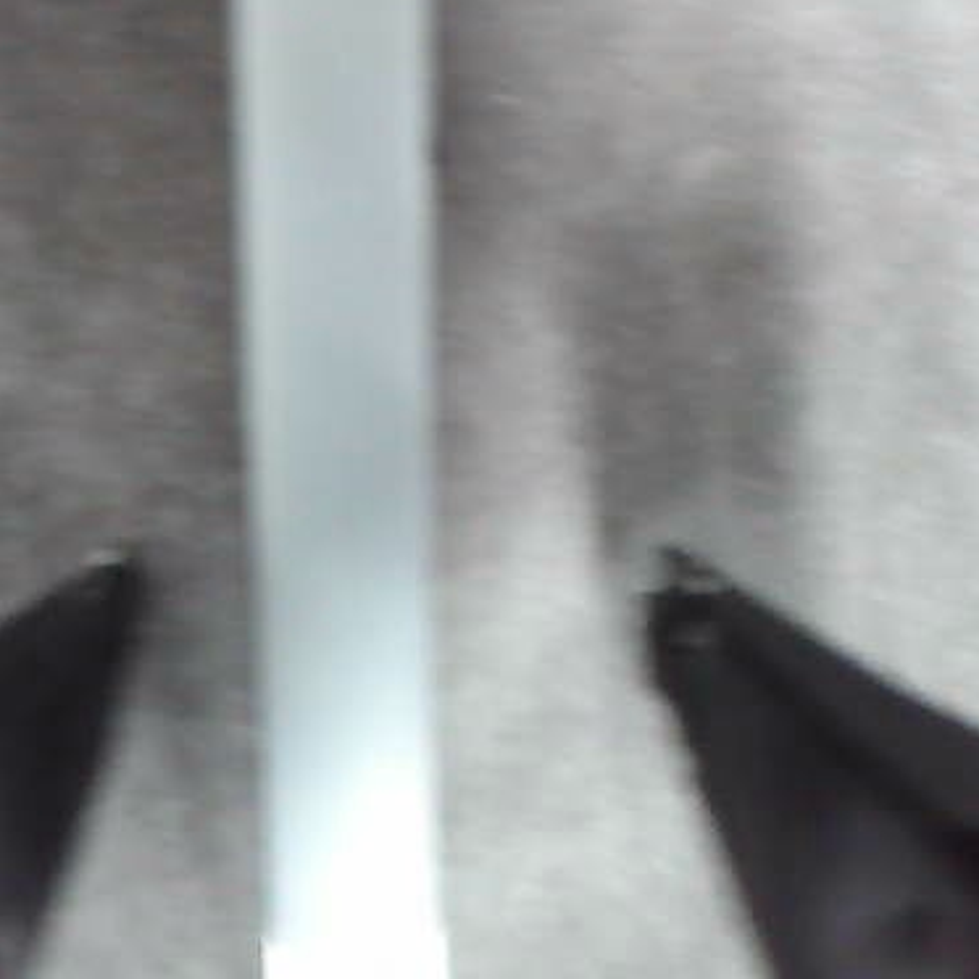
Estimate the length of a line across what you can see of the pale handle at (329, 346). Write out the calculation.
Real size ≈ 2.0 cm
Edge pixels: (244, 348), (434, 345)
Apparent size = √((434 − 244)² + (348 − 345)²) = 190 px
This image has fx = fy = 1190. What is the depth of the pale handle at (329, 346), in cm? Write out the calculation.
Depth = focal length × real size ÷ apparent size = 1190 × 2.0 ÷ 190 = 12.5 cm
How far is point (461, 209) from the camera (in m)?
0.145
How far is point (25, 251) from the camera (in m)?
0.136
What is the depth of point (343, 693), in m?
0.129
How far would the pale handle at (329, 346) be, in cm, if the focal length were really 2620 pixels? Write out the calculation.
Depth = focal length × real size ÷ apparent size = 2620 × 2.0 ÷ 190 = 27.6 cm
